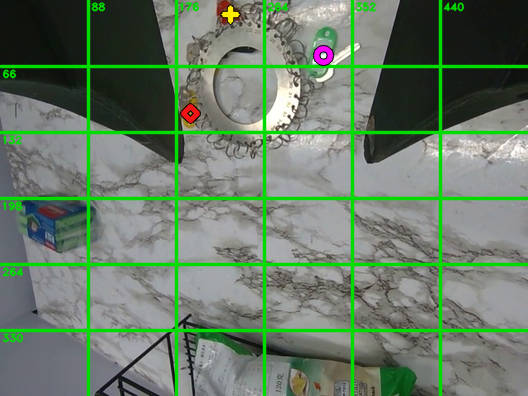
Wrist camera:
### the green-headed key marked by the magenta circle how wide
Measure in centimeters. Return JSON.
{"result_cm": 2.5}

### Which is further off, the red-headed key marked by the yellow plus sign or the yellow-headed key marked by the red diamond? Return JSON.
{"result": "yellow-headed key"}

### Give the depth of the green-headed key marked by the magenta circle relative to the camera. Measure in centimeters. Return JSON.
{"result_cm": 32.9}

